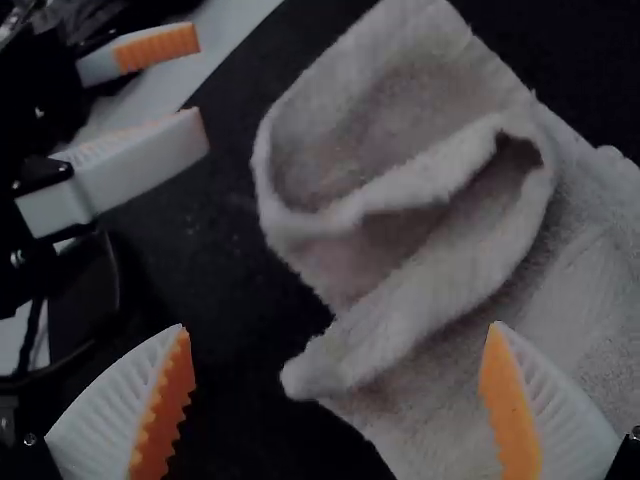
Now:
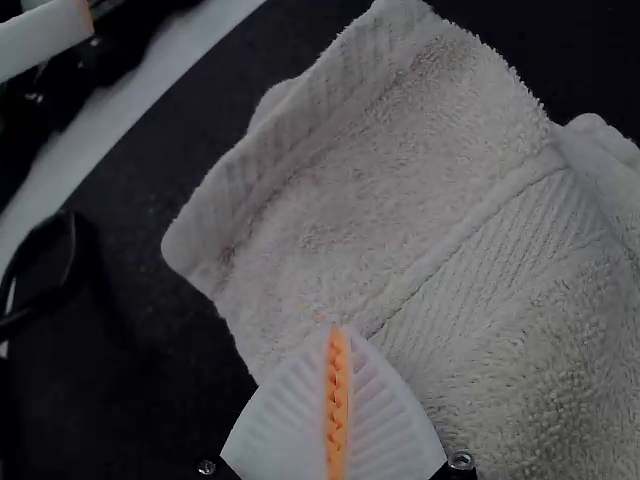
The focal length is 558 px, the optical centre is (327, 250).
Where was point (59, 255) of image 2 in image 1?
[96, 276]
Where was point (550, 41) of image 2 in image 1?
[565, 67]
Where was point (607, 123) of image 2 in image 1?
[624, 155]
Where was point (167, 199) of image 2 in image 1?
[208, 220]
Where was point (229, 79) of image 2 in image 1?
[251, 96]
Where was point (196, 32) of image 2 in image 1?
[200, 39]
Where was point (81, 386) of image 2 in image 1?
hidden
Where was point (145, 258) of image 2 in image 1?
[195, 280]
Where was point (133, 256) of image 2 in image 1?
[181, 277]
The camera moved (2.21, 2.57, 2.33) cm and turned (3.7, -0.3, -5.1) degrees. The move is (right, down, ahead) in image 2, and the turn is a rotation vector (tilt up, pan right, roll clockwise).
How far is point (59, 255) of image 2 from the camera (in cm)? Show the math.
Match in image 1: (96, 276)
Lens distortion: too large to triangulate
Depth ≈ 37.2 cm
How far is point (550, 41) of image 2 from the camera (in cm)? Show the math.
Match in image 1: (565, 67)
Lens distortion: too large to triangulate
Depth ≈ 18.5 cm
